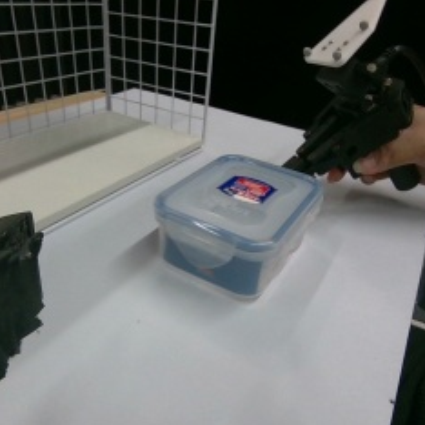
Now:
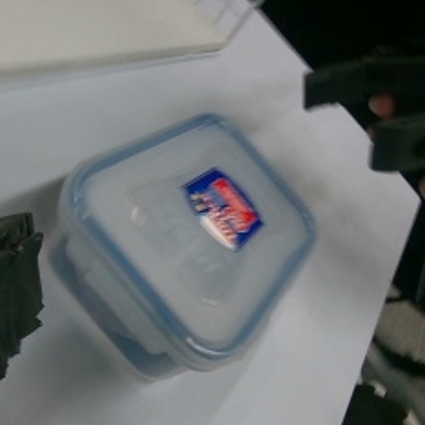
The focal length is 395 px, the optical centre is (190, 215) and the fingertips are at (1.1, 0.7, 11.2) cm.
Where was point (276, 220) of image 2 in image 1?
[286, 186]
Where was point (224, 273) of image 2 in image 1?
[257, 213]
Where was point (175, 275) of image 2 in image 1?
[227, 219]
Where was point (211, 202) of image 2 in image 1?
[237, 188]
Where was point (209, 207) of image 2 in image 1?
[237, 191]
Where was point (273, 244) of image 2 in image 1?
[287, 196]
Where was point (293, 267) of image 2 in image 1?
[307, 201]
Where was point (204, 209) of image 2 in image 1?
[234, 192]
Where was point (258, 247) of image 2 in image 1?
[277, 199]
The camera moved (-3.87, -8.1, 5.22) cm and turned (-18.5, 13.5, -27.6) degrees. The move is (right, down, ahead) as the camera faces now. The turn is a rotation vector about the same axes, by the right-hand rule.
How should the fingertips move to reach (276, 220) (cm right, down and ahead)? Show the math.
In image 1: (286, 186)
Lens distortion: small
Without the rotation = (286, 186) rotated by (18.5, -13.5, 27.6) degrees = (230, 86)
Parallax in y = 86 − 220 = -134 px
Pixels from centre = 86 − 215 = -129 px
Depth = (focal length × move down − pixels from centre × move ahead) ÷ parallax = (395 × (-8.1) − (-129) × 5.22) ÷ (-134) = (-3199.5 − (-673.38)) ÷ (-134) = -2526.12 ÷ (-134) = 18.9 cm
Right of the camera = (x − centre x) × depth ÷ focal length = (276 − 190) × 18.9 ÷ 395 = 4.1 cm
Down from the camera = (y − centre y) × depth ÷ focal length = (220 − 215) × 18.9 ÷ 395 = 0.2 cm
From the fingertips = (right, down, depth) − fingertips = (4.1, 0.2, 18.9) − (1.1, 0.7, 11.2) = (3.0, -0.5, 7.7) cm
Between the fingers? no
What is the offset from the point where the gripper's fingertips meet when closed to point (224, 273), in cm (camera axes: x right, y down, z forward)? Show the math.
In image 1: (257, 213)
Lens distortion: small
Without the rotation = (257, 213) rotated by (18.5, -13.5, 27.6) degrees = (191, 97)
Parallax in y = 97 − 273 = -176 px
Pixels from centre = 97 − 215 = -118 px
Depth = (focal length × move down − pixels from centre × move ahead) ÷ parallax = (395 × (-8.1) − (-118) × 5.22) ÷ (-176) = (-3199.5 − (-615.96)) ÷ (-176) = -2583.54 ÷ (-176) = 14.7 cm
Right of the camera = (x − centre x) × depth ÷ focal length = (224 − 190) × 14.7 ÷ 395 = 1.3 cm
Down from the camera = (y − centre y) × depth ÷ focal length = (273 − 215) × 14.7 ÷ 395 = 2.2 cm
From the fingertips = (right, down, depth) − fingertips = (1.3, 2.2, 14.7) − (1.1, 0.7, 11.2) = (0.2, 1.5, 3.5) cm
Between the fingers? no
